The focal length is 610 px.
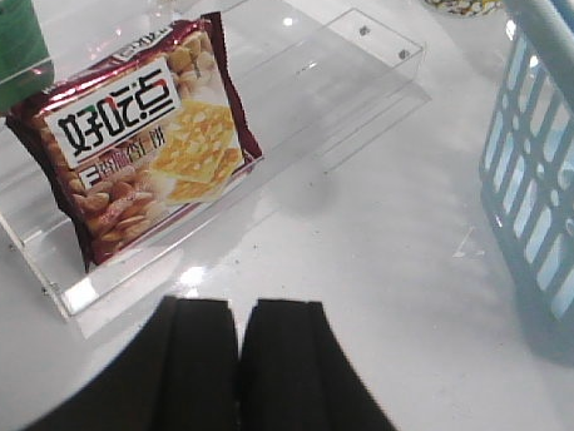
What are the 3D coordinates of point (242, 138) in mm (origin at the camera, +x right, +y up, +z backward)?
(-32, 55, -433)

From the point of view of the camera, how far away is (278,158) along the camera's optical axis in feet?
1.55

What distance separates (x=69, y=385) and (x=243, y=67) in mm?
305

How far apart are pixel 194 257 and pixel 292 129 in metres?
0.14

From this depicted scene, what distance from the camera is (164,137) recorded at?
37.6 centimetres

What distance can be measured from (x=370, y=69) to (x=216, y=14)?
196mm

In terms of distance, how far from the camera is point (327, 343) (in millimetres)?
101

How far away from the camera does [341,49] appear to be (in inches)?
21.76

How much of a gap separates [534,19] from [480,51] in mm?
273

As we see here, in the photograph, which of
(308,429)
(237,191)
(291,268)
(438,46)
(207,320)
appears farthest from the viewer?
(438,46)

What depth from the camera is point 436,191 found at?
1.499ft

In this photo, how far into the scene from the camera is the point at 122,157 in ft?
1.18

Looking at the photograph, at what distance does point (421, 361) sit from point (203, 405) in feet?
1.03

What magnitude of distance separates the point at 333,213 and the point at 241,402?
0.36 metres

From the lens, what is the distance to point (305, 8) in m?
0.59

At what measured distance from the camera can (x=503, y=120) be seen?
400 mm

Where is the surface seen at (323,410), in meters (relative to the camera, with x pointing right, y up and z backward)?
(0.005, -0.026, -0.084)

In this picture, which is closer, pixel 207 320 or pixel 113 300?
pixel 207 320

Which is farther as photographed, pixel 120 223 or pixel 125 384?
pixel 120 223

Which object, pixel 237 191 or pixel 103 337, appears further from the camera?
pixel 237 191

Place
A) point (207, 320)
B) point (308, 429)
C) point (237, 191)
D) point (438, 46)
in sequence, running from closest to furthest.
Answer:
point (308, 429) < point (207, 320) < point (237, 191) < point (438, 46)

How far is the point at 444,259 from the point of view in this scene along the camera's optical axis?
42.1cm

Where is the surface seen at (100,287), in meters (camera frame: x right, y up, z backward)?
(-0.122, -0.047, -0.398)
